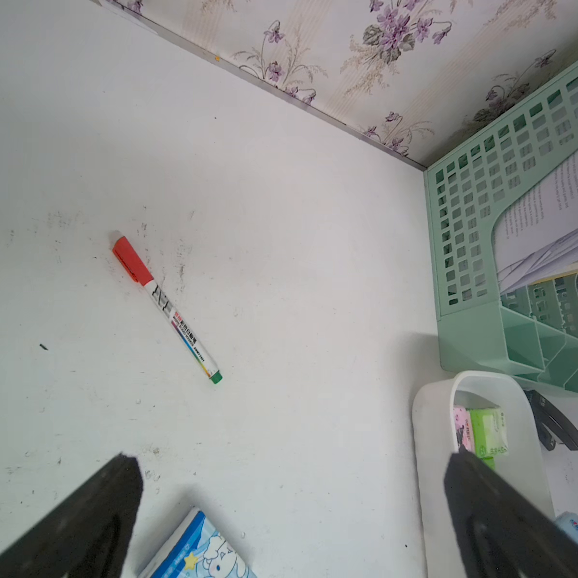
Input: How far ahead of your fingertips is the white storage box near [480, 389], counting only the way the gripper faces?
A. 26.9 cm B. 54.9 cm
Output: A.
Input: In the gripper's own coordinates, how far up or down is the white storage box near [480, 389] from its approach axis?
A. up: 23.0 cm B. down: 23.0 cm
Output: B.
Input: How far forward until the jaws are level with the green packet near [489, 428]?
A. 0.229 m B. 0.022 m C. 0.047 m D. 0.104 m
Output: A.
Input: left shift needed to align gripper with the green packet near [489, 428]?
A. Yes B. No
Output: B.
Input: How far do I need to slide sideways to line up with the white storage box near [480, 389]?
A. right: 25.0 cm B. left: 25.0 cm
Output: A.
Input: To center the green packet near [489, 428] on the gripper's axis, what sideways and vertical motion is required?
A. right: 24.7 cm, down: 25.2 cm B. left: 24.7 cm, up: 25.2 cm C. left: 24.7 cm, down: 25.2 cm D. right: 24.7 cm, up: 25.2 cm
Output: A.
